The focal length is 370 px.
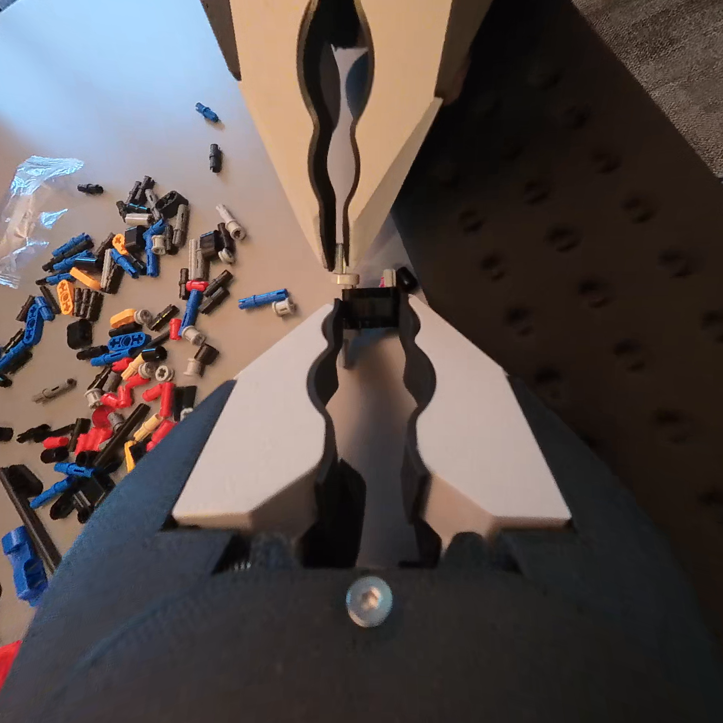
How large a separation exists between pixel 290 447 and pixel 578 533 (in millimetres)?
53

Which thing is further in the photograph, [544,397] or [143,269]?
[143,269]

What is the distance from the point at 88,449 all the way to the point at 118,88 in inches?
9.29

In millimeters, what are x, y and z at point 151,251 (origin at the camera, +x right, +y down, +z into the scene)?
(-110, -59, 197)

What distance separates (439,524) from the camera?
7.3cm

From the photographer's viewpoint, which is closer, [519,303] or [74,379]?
[519,303]

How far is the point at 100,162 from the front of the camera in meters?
0.235

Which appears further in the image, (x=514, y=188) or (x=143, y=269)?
(x=143, y=269)

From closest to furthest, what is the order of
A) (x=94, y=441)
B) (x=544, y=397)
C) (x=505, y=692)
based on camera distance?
(x=505, y=692), (x=544, y=397), (x=94, y=441)

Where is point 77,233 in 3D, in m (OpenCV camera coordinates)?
(-0.169, -0.078, 0.226)

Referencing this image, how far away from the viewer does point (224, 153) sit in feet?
0.669

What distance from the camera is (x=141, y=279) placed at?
0.665ft

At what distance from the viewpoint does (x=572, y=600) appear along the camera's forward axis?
54mm

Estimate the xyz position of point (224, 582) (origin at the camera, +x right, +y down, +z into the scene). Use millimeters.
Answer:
(-18, 30, 54)

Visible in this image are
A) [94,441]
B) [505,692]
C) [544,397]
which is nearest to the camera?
[505,692]

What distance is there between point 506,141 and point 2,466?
28.4 cm

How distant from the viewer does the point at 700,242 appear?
0.108m

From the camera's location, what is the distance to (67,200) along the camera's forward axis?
9.30 inches

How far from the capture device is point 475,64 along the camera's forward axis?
0.145 m

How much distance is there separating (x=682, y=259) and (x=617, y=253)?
17 mm

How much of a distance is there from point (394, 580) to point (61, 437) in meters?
0.205

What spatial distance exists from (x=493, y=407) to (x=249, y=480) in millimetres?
54

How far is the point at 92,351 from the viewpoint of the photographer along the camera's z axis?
0.196 m
